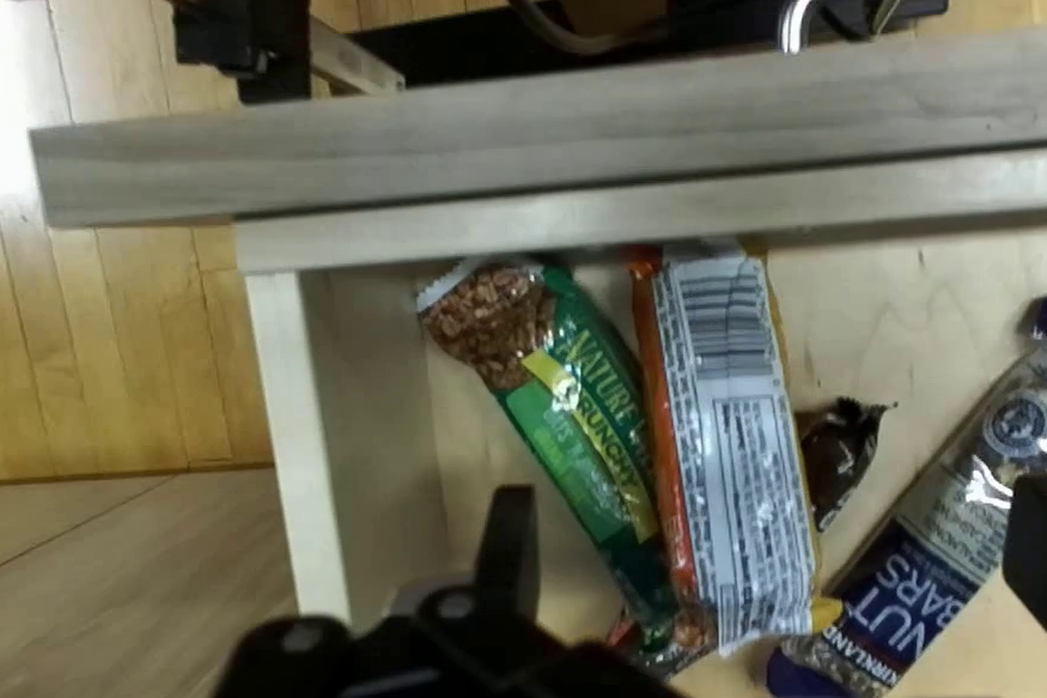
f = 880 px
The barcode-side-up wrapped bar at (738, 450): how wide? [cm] 4
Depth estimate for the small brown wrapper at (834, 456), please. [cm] 27
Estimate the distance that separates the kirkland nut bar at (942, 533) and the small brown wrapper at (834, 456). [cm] 5
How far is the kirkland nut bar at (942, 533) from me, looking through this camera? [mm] 282
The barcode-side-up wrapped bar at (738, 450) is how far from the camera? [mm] 238
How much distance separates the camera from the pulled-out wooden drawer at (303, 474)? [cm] 21
